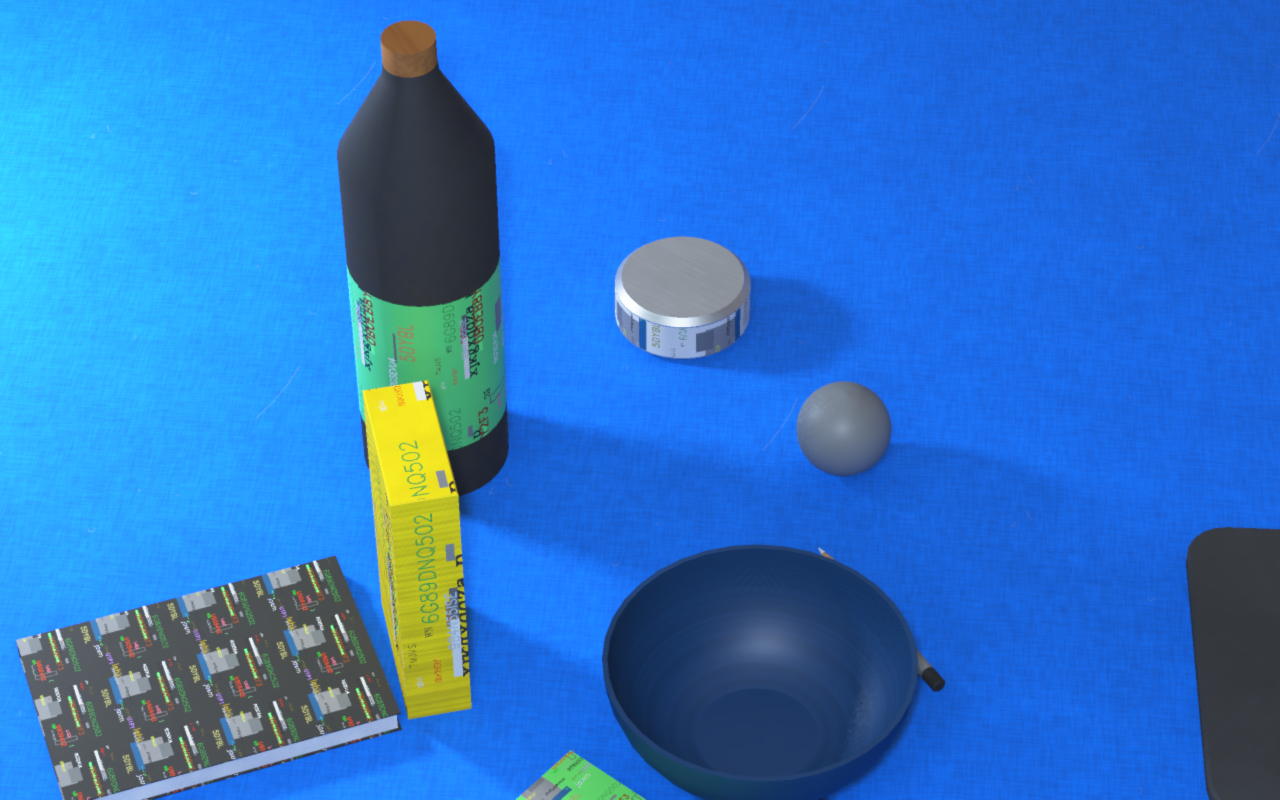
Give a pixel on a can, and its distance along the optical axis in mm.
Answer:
(682, 297), 1964 mm

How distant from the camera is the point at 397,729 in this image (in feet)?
5.761

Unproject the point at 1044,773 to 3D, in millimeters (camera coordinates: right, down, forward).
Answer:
(222, 205, 1733)

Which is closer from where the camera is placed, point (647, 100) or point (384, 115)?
point (384, 115)

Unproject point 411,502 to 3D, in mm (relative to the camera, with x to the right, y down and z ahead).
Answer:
(-119, 53, 1646)

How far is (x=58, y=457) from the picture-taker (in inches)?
75.36

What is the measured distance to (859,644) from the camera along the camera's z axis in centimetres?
175.9

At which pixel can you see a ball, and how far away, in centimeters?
(843, 428), 186.0 centimeters

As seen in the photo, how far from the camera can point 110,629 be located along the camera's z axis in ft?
5.881

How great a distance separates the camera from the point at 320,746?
1744 mm

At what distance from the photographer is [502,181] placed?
82.72 inches

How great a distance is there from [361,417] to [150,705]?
0.233 m

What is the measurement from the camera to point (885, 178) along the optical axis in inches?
82.74

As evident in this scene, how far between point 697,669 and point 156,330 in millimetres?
449

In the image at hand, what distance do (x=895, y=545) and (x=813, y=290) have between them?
0.751 feet

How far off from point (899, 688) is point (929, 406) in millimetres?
272

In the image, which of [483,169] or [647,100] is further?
[647,100]

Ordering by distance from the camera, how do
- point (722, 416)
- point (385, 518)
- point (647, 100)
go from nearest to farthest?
1. point (385, 518)
2. point (722, 416)
3. point (647, 100)

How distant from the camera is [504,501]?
6.186 ft
